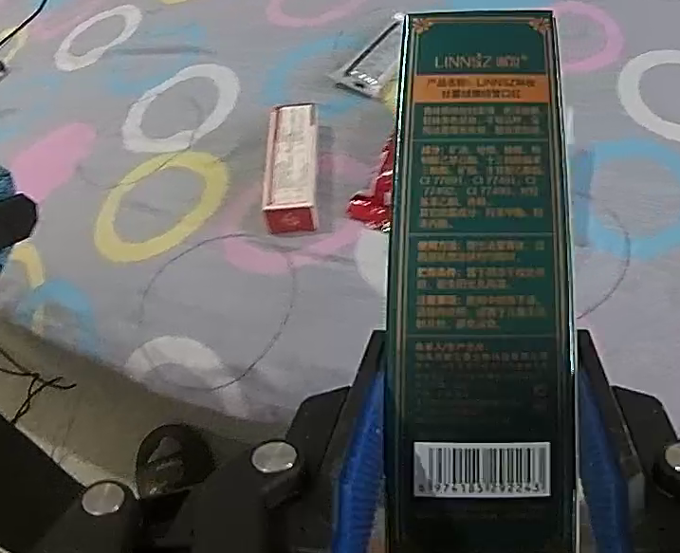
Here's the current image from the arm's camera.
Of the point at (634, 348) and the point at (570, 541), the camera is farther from the point at (634, 348).
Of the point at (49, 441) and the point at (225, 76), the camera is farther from the point at (49, 441).
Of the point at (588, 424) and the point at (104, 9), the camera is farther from the point at (104, 9).
